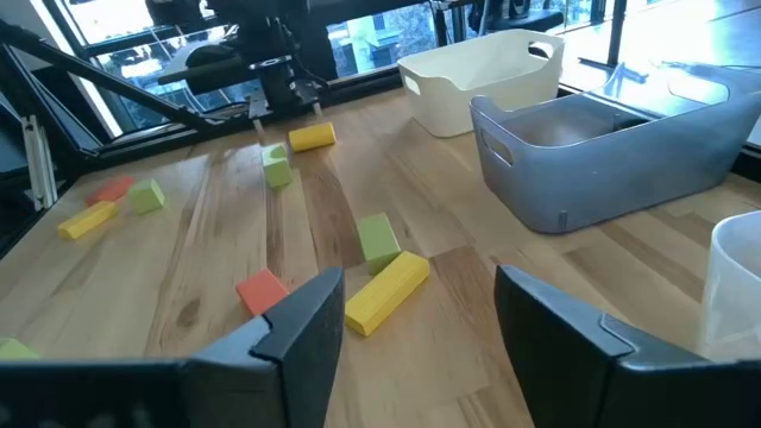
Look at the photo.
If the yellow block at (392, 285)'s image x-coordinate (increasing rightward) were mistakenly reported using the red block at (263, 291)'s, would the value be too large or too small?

Too small.

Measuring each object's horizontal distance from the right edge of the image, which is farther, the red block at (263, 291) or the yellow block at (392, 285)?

The red block.

